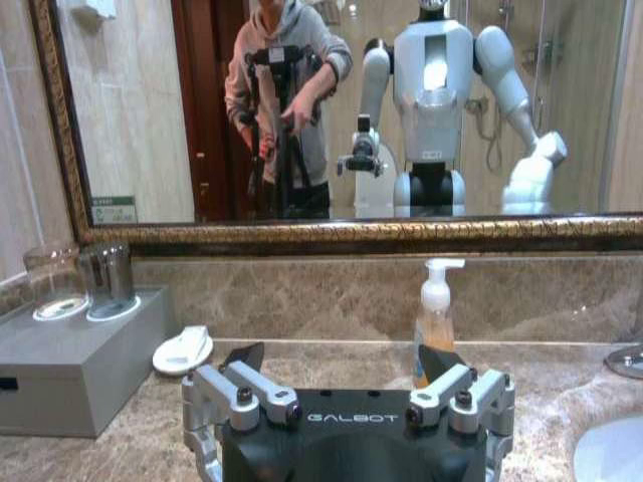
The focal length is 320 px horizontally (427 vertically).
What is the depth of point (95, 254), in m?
0.464
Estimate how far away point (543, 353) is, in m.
0.476
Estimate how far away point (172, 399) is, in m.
0.442
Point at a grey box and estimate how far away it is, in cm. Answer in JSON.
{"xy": [70, 372], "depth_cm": 37.9}
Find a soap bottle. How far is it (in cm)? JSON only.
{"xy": [434, 323], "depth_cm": 40.6}
